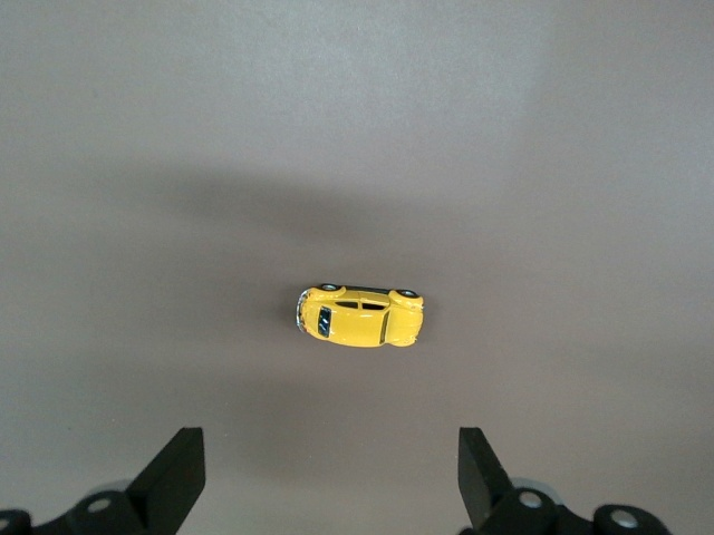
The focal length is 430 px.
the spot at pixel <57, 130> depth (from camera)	32 cm
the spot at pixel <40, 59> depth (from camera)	30 cm
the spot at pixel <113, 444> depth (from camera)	41 cm
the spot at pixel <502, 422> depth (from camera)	44 cm
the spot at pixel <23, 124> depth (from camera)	31 cm
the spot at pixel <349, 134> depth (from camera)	34 cm
